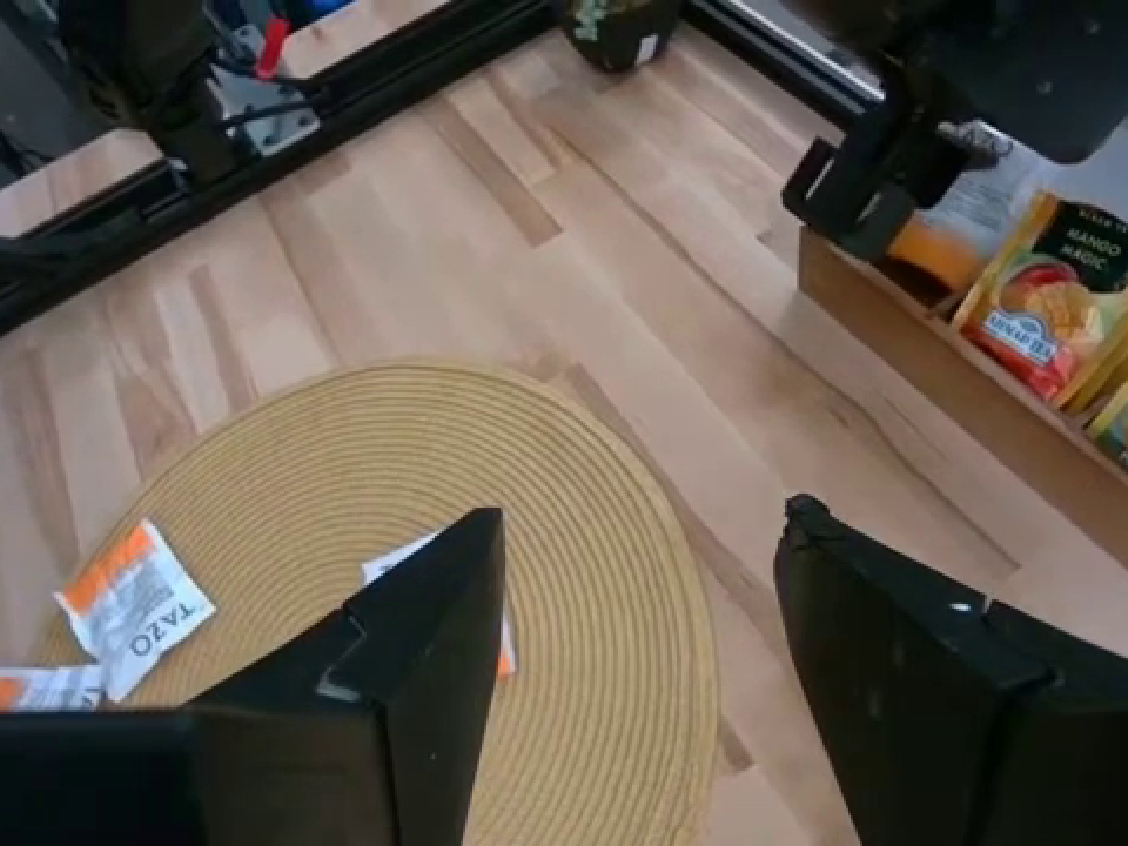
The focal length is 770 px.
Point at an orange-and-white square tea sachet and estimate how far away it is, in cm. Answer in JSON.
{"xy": [132, 602], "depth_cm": 40.7}
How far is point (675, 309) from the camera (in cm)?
44.4
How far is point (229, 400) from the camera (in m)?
0.48
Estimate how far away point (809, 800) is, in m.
0.30
